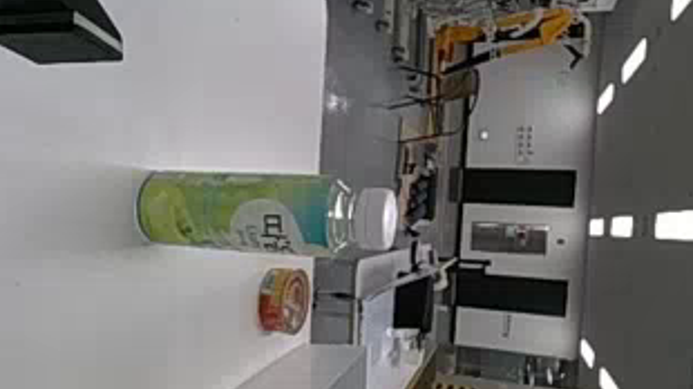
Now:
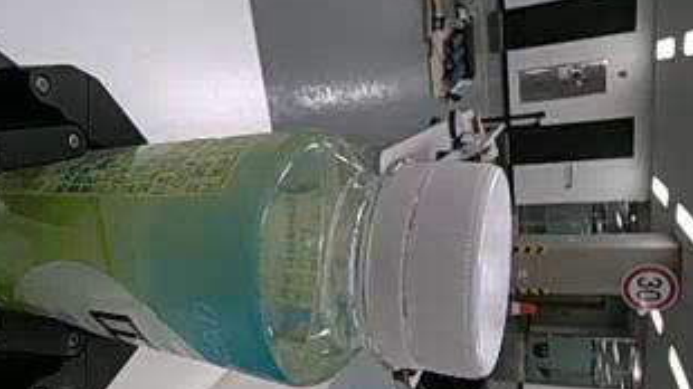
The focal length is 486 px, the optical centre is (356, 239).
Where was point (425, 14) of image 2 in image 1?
[399, 159]
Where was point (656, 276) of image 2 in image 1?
out of view
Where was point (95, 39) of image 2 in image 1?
[260, 155]
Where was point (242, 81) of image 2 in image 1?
hidden
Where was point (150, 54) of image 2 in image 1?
[277, 166]
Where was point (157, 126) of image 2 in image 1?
hidden
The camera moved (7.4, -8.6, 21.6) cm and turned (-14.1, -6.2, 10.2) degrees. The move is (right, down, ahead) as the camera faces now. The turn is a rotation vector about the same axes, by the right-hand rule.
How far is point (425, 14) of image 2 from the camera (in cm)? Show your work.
Same point in image 1: (399, 159)
Lens distortion: small
Without the rotation = (399, 159) rotated by (14.1, 6.2, -10.2) degrees = (431, 14)
Parallax in x = 431 - 425 = 6 px, too small to triangulate
Depth ≈ 427.7 cm
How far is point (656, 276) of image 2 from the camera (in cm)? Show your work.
Same point in image 1: out of view, so can't triangulate
Depth ≈ 433.7 cm
